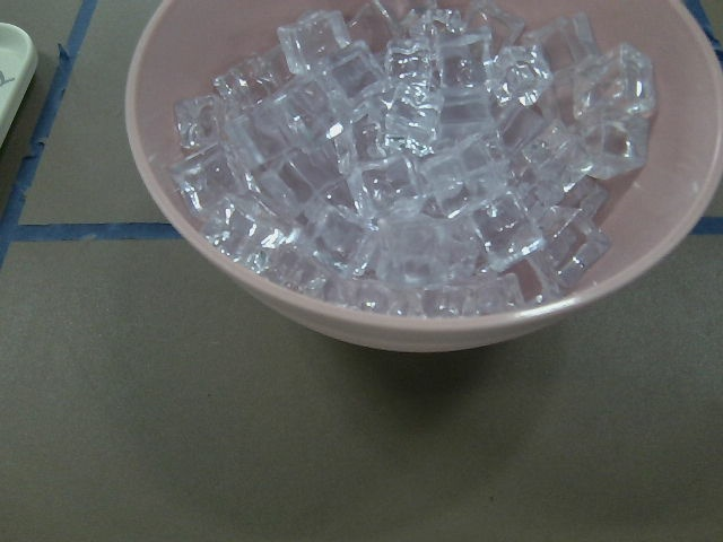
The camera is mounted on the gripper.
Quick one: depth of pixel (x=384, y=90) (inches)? approximately 8.7 inches
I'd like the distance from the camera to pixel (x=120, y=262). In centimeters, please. approximately 25.9 centimeters
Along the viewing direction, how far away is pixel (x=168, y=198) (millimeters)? approximately 158 millimeters
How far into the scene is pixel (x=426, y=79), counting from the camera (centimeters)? approximately 22.6 centimeters
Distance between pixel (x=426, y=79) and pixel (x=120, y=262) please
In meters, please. approximately 0.170 meters
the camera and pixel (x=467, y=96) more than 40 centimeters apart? no
